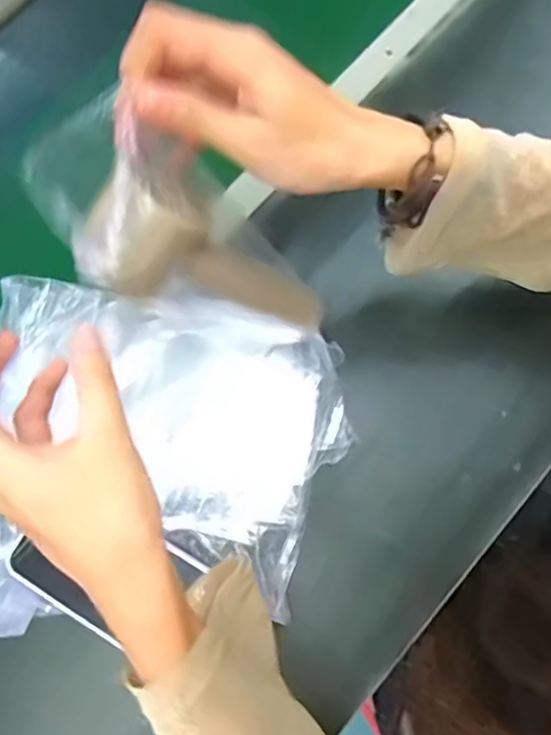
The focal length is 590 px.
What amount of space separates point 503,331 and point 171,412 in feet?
0.89

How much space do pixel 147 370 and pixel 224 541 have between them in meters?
0.14

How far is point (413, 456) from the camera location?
44.1 cm

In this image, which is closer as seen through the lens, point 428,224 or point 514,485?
point 428,224

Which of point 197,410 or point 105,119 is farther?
point 197,410

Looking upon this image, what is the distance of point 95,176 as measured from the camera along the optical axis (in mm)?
284

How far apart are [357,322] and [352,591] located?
20.1 cm

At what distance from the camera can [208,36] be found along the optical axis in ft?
0.83

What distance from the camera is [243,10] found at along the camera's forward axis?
0.59 m

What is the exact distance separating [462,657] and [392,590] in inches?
3.48

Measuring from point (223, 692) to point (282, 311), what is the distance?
21.9cm

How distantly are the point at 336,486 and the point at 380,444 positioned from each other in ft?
0.15

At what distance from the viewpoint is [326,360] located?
0.45 metres

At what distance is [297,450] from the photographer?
0.45 meters

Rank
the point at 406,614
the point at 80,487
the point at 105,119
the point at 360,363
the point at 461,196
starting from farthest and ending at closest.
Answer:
the point at 360,363
the point at 406,614
the point at 461,196
the point at 105,119
the point at 80,487

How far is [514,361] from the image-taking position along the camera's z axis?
0.46m

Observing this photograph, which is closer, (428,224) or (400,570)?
(428,224)

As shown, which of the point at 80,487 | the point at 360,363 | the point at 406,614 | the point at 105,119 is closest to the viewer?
the point at 80,487

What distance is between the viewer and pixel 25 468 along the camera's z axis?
24.0cm

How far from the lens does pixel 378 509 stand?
1.401ft

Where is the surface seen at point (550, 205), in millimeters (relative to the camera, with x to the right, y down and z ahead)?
(153, -90, 327)

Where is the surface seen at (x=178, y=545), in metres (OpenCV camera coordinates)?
(-0.071, 0.129, 0.427)

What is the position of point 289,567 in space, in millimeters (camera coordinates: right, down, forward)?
(10, 142, 418)
